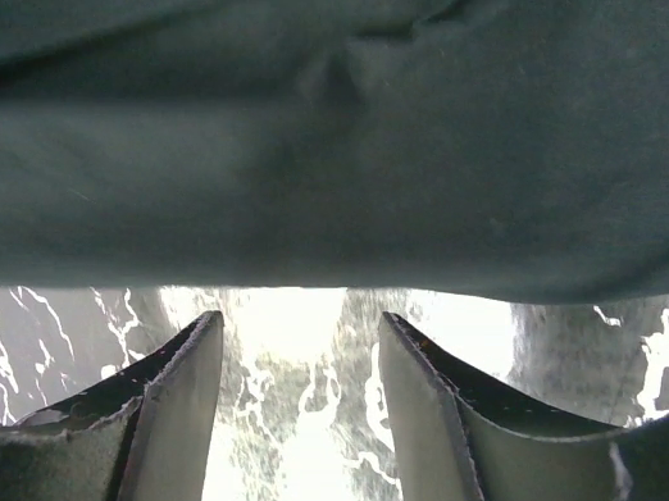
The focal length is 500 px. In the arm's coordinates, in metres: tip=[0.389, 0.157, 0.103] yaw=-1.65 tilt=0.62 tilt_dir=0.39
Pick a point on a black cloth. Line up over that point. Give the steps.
Black cloth: at (469, 119)
Spot straight below the gripper: (357, 247)
Gap right in the image ≈ 0.042 m
Gap up in the image ≈ 0.054 m
Image right, in the arm's axes = (cos(yaw), sin(yaw)) = (cos(-1.65), sin(-1.65)) = (-0.079, -0.997)
Image up, in the arm's axes = (-sin(yaw), cos(yaw)) = (0.997, -0.079)
Move = gap right × image right + gap up × image up = 0.042 × (-0.079, -0.997) + 0.054 × (0.997, -0.079) = (0.051, -0.046) m
Target = tip + move = (0.389, 0.157) + (0.051, -0.046) = (0.440, 0.111) m
Length of the move = √(0.051² + (-0.046)²) = 0.069 m
Lined up to begin with (within 0.02 m)? 0.069 ≥ 0.02, so no
